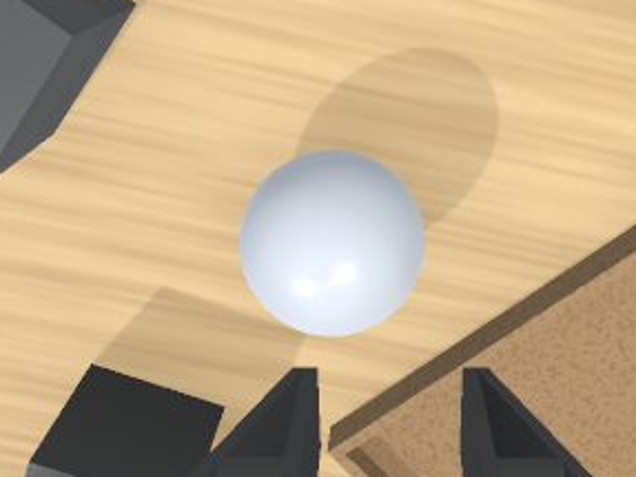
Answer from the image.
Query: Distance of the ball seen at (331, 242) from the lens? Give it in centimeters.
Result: It's roughly 16.0 cm from the lens.
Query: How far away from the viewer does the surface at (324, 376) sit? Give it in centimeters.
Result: About 22.4 cm from the camera.
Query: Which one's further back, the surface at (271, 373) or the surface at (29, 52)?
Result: The surface at (271, 373) is the farther one.
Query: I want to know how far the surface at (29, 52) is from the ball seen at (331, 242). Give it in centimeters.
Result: Somewhere around 6.9 cm.
